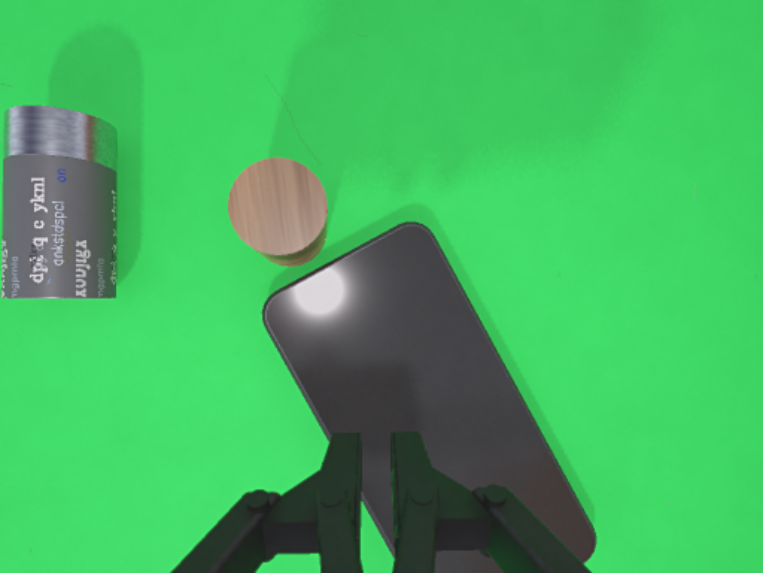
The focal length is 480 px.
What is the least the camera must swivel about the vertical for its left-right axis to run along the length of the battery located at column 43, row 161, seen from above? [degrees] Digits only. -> 89
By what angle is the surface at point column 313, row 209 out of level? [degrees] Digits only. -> 0
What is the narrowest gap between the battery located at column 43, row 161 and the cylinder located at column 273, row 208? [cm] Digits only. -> 4.5
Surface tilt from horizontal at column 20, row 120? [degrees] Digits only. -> 18
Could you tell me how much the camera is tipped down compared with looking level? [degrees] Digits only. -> 83
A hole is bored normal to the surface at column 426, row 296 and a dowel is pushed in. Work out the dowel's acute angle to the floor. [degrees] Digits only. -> 90
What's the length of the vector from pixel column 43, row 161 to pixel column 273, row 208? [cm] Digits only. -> 7.6
